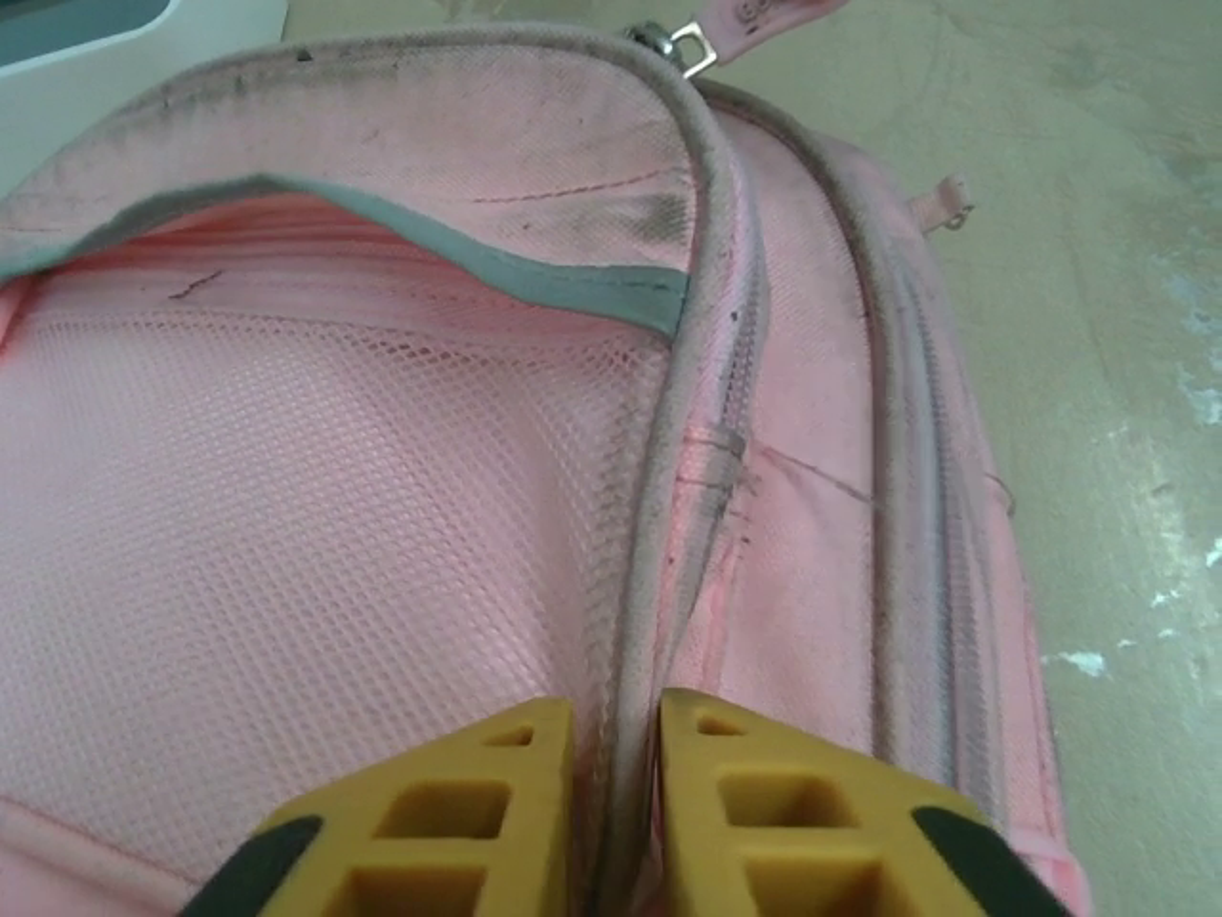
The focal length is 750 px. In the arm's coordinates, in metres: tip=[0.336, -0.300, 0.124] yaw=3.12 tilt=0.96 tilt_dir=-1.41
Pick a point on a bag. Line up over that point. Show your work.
Bag: pixel (461, 373)
Spot straight below the gripper: (609, 725)
Offset right in the picture ≈ -0.025 m
Offset up in the picture ≈ 0.055 m
Picture right, in the arm's axes = (cos(yaw), sin(yaw)) = (cos(3.12), sin(3.12)) = (-1.000, 0.022)
Picture up, in the arm's axes = (-sin(yaw), cos(yaw)) = (-0.022, -1.000)
Move = offset right × picture right + offset up × picture up = -0.025 × (-1.000, 0.022) + 0.055 × (-0.022, -1.000) = (0.024, -0.056) m
New position = tip + move = (0.336, -0.300) + (0.024, -0.056) = (0.360, -0.356) m
Distance to move = √(0.024² + (-0.056)²) = 0.061 m
Lined up before the move (within 0.02 m)? 0.061 ≥ 0.02, so no
